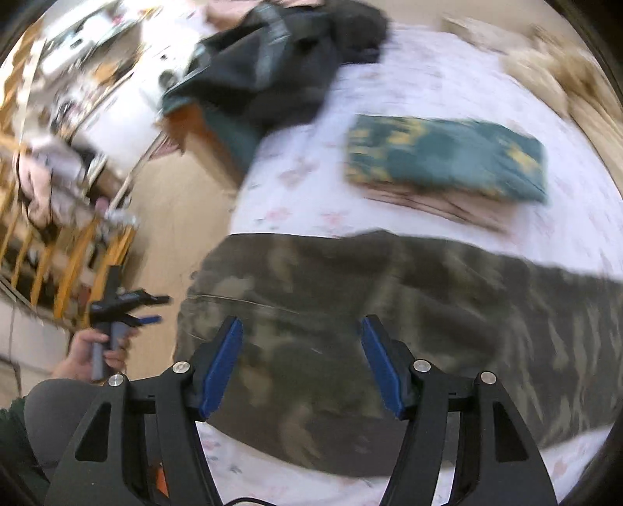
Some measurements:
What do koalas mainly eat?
Koalas mainly eat eucalyptus leaves.
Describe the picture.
A gripper hovers over a camouflage cloth on a floral-sheeted bed, with folded fabrics and a black garment nearby and a hand holding a dark device at the left.
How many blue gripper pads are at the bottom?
There are two blue pads.
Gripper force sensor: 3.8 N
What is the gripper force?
It is 3.8 N.
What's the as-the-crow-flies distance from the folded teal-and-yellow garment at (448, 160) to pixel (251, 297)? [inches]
approximately 12.8 inches
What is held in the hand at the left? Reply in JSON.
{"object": "dark handheld device with a blue part"}
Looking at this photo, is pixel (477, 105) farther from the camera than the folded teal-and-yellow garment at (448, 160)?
yes
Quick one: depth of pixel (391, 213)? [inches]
approximately 13.0 inches
